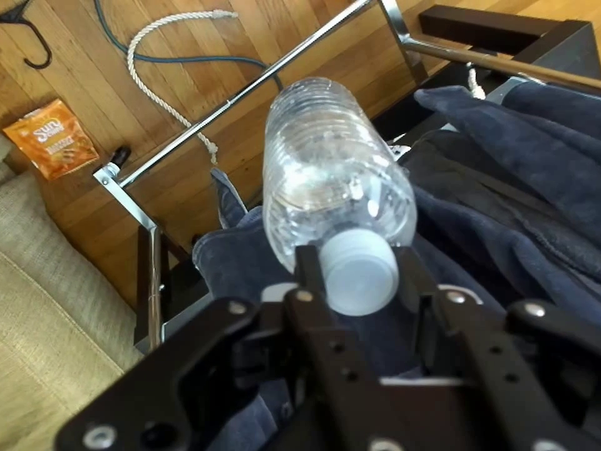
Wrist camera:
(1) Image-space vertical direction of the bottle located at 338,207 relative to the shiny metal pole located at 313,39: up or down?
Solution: down
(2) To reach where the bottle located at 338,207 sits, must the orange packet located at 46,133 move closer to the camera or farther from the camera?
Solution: closer
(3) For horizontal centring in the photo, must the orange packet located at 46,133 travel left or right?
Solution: right
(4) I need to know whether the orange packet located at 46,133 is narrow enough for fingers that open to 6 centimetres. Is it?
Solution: nope
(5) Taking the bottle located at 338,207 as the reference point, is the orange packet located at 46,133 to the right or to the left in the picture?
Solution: left
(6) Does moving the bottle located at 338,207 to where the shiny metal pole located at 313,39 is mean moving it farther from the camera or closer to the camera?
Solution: farther
